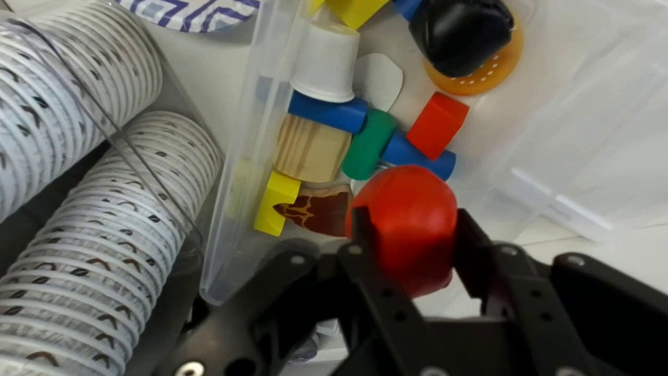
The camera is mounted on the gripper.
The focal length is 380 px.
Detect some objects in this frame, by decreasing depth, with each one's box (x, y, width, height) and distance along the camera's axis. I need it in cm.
- wooden block: [274, 185, 78, 52]; 38.9 cm
- yellow block: [254, 171, 47, 66]; 36.8 cm
- wooden block: [274, 114, 78, 69]; 35.0 cm
- clear plastic bin: [201, 0, 467, 303]; 33.1 cm
- wooden block: [342, 109, 55, 71]; 32.4 cm
- wooden block: [382, 131, 74, 50]; 32.0 cm
- wooden block: [288, 91, 81, 43]; 30.0 cm
- red block: [406, 92, 63, 69]; 29.3 cm
- white plastic cup: [290, 21, 70, 82]; 26.9 cm
- stacked paper cups: [0, 112, 220, 264]; 22.0 cm
- black plastic object: [410, 0, 105, 77]; 21.9 cm
- stacked paper cups: [0, 1, 162, 220]; 21.6 cm

